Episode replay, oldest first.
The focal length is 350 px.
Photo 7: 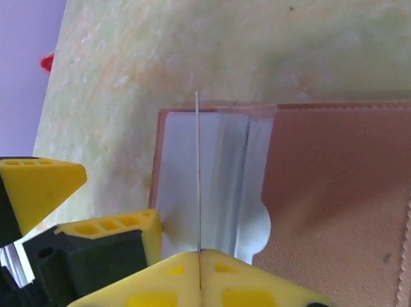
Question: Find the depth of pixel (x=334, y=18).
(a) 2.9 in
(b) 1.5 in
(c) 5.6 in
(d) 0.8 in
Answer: (c) 5.6 in

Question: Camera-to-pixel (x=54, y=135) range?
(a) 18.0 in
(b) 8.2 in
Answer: (a) 18.0 in

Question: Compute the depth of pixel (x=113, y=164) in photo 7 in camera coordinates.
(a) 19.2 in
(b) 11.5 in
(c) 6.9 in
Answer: (b) 11.5 in

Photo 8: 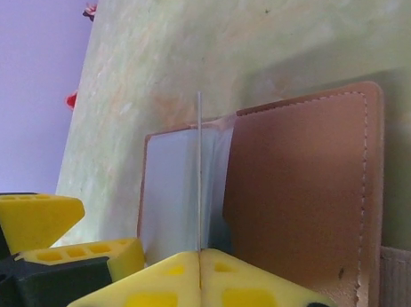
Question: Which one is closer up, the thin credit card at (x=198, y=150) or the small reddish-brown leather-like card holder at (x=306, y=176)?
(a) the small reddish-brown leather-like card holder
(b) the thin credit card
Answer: (a) the small reddish-brown leather-like card holder

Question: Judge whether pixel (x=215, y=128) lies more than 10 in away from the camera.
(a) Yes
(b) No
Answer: (b) No

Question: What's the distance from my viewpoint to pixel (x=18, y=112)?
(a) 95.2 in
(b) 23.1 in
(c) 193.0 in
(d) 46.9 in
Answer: (b) 23.1 in

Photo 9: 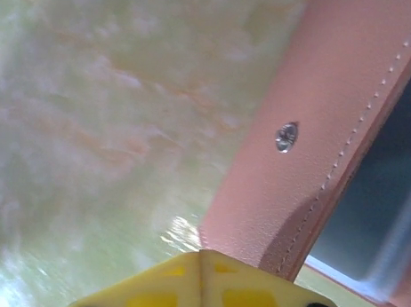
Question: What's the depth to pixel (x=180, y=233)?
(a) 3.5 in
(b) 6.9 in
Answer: (b) 6.9 in

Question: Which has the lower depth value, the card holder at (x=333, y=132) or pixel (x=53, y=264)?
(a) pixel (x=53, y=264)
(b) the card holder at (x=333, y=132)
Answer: (b) the card holder at (x=333, y=132)

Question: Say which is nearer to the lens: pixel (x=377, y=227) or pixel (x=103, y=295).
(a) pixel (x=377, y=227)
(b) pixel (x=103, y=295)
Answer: (b) pixel (x=103, y=295)

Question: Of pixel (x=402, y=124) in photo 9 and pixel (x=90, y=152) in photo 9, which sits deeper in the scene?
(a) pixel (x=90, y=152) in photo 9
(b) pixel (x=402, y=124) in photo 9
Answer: (a) pixel (x=90, y=152) in photo 9

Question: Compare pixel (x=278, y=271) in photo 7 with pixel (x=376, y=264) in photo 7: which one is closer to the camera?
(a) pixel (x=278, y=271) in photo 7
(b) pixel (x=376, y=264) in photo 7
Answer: (b) pixel (x=376, y=264) in photo 7

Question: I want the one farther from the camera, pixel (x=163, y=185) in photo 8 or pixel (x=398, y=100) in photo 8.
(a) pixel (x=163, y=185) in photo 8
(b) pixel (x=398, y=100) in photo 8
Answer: (a) pixel (x=163, y=185) in photo 8

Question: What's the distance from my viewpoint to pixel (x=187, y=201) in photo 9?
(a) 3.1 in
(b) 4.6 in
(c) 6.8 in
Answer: (c) 6.8 in

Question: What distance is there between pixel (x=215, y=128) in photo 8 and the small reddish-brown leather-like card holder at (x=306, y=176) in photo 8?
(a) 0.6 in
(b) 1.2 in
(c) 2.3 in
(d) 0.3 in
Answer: (c) 2.3 in

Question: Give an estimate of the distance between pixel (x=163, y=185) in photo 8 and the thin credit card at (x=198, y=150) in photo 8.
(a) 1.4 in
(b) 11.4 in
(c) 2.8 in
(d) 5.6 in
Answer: (a) 1.4 in

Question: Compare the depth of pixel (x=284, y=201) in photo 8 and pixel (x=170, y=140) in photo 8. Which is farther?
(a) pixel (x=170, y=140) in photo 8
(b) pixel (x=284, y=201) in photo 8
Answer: (a) pixel (x=170, y=140) in photo 8

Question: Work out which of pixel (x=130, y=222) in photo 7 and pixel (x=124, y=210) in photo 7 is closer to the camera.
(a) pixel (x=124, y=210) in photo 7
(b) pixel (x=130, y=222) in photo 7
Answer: (b) pixel (x=130, y=222) in photo 7

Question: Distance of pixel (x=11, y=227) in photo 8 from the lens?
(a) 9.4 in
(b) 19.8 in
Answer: (a) 9.4 in

